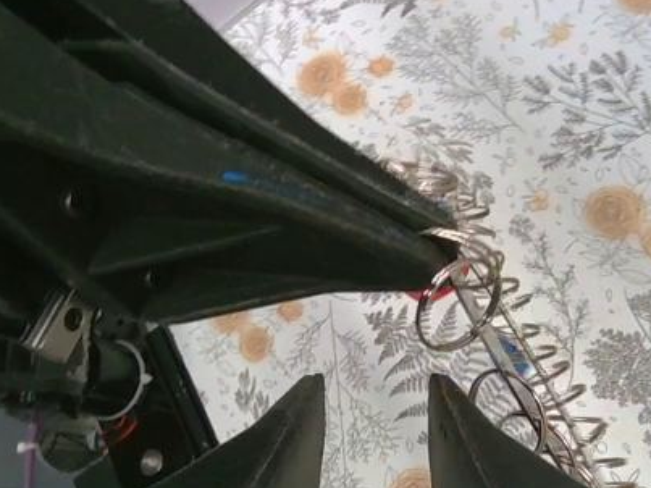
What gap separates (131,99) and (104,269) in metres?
0.044

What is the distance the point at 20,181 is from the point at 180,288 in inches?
1.79

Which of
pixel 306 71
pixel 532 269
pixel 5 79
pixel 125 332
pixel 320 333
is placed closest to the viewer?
pixel 5 79

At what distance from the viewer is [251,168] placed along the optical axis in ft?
0.410

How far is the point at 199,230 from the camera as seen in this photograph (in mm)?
143

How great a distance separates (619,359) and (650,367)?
19mm

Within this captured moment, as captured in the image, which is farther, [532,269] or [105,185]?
[532,269]

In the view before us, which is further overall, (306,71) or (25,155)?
(306,71)

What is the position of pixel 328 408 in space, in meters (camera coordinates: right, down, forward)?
(0.002, 0.121, 0.459)

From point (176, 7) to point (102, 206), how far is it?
0.046m

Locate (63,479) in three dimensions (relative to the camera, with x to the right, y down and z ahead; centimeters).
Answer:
(-22.1, 19.9, 53.6)

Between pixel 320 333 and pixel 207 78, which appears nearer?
pixel 207 78

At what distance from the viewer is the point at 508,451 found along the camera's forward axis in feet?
0.300

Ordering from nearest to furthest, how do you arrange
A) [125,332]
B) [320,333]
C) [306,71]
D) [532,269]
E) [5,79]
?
[5,79] → [532,269] → [320,333] → [125,332] → [306,71]

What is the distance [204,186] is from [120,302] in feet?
0.166

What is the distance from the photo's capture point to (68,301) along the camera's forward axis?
0.158 meters

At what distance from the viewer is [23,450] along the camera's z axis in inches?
21.70

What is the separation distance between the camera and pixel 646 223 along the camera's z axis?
0.415 m

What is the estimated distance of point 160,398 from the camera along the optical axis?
0.515 metres

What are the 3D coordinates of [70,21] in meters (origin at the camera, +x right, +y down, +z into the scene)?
(-0.048, -0.041, 0.127)

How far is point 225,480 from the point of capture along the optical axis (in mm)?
83

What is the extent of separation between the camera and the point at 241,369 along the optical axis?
502mm

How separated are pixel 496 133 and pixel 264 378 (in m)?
0.260
